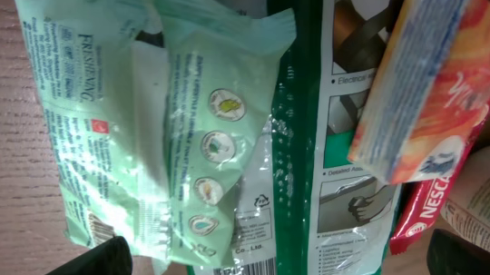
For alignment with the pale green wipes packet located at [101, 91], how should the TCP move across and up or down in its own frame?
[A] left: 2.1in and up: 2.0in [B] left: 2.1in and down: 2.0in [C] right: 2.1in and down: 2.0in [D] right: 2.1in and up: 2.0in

A

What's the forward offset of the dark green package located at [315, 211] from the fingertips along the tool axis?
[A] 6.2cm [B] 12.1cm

A

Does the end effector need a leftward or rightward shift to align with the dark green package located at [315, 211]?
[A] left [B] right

B

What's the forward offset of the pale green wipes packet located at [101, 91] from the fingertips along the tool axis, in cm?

1.8cm

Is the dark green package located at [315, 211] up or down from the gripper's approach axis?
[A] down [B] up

A

